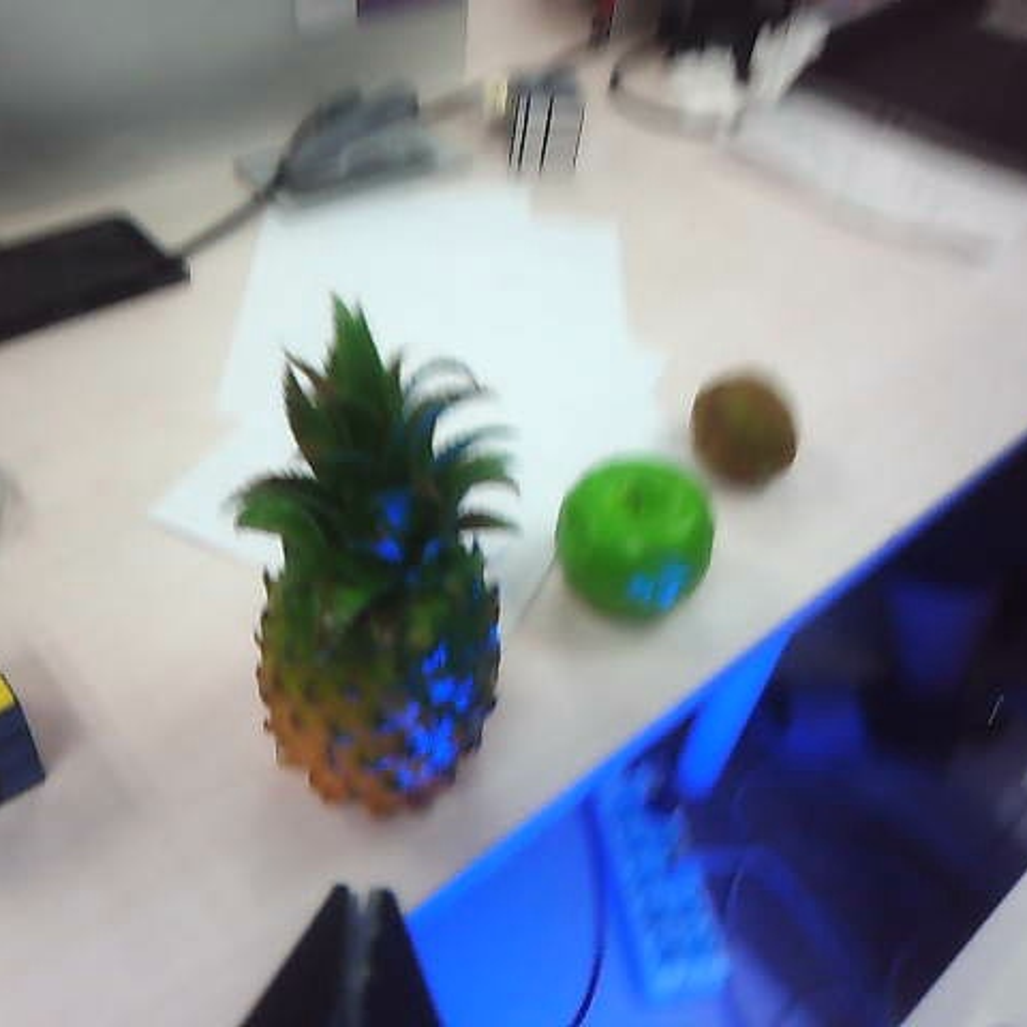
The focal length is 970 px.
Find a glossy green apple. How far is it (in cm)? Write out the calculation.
Pixel: (636, 523)
Edge pixels: (635, 458), (635, 615)
Apparent size = 615 - 458 = 157 px
Physical size ≈ 7.8 cm
Distance from the camera = focal length × physical size / apparent size = 970 × 7.8 / 157 = 48.2 cm
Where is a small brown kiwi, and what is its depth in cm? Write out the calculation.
Pixel: (741, 418)
Edge pixels: (716, 379), (767, 480)
Apparent size = √((767 - 716)² + (480 - 379)²) = 113 px
Physical size ≈ 6.7 cm
Distance from the camera = focal length × physical size / apparent size = 970 × 6.7 / 113 = 57.5 cm
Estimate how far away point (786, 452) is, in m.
0.556
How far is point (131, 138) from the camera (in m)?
0.768
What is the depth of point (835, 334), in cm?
69.9
